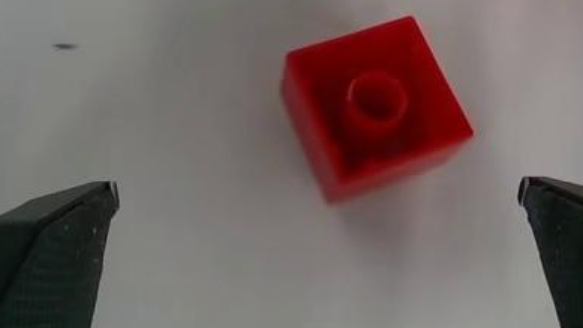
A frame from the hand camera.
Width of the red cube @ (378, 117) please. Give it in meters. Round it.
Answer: roughly 0.04 meters
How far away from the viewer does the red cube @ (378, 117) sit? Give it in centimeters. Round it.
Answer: It's roughly 14 centimeters from the lens.
